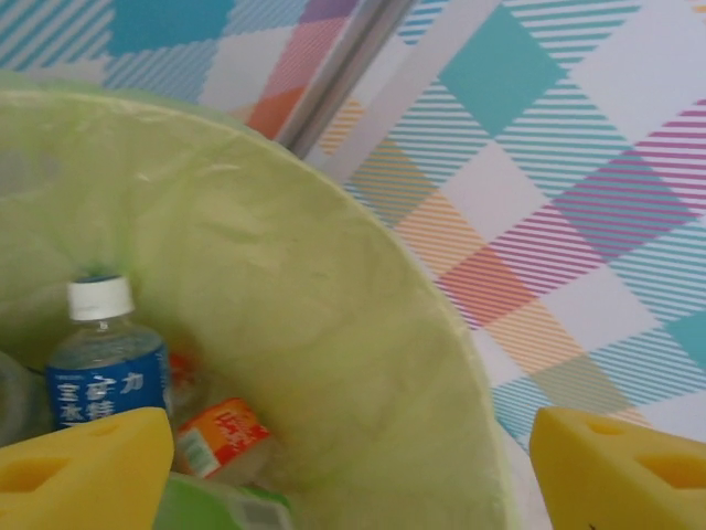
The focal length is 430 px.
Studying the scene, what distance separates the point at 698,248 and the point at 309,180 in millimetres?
396

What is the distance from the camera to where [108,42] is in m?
0.23

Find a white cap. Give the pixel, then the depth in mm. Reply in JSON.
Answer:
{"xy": [100, 299], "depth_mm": 234}

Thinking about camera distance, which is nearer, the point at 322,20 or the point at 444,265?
the point at 322,20

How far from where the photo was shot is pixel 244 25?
306mm

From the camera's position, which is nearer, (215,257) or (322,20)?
(215,257)

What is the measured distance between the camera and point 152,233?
0.23m

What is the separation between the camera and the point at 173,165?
19.5 centimetres

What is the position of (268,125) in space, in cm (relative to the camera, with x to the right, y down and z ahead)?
(-8.9, -16.1, 49.3)

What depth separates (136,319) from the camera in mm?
294

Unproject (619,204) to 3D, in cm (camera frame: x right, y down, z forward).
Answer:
(26.4, -5.9, 41.5)

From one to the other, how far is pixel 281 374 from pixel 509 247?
0.32m

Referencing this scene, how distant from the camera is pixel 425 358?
21.3 centimetres

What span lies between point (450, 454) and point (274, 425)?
16.3cm

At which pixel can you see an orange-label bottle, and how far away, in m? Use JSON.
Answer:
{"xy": [221, 434], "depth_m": 0.294}

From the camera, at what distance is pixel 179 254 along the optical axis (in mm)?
251

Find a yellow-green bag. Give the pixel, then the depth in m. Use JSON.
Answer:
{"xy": [331, 276], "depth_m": 0.240}

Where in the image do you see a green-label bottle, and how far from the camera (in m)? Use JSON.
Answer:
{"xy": [209, 511], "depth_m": 0.218}

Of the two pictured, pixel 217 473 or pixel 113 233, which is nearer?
pixel 113 233

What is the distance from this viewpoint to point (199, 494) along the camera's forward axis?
22.7cm

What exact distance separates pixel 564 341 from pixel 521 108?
0.28 meters
